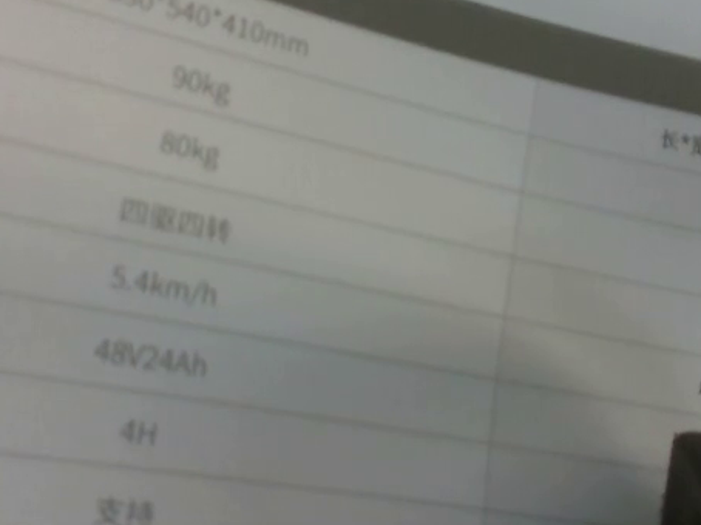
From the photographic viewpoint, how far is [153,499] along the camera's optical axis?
0.361ft

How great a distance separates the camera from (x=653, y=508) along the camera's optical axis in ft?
0.408

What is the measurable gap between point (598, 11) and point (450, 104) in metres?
0.030

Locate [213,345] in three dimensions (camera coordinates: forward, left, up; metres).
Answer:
(0.113, 0.017, -0.010)

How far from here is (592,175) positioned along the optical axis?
13.1cm

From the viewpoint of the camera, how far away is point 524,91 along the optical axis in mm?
131

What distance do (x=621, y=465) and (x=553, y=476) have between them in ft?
0.033

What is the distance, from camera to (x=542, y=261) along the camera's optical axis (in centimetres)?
12.7

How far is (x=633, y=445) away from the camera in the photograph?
125 mm

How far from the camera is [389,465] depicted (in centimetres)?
11.7

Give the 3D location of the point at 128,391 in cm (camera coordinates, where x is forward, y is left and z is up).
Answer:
(11.0, 2.6, -1.5)

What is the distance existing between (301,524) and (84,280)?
0.129 feet

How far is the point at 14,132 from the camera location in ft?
0.370

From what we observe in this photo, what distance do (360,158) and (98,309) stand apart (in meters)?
0.038

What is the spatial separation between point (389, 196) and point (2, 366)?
51 mm

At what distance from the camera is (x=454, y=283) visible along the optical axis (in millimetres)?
123

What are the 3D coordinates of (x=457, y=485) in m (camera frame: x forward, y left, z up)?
(0.119, -0.014, -0.029)

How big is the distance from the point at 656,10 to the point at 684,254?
0.038 meters
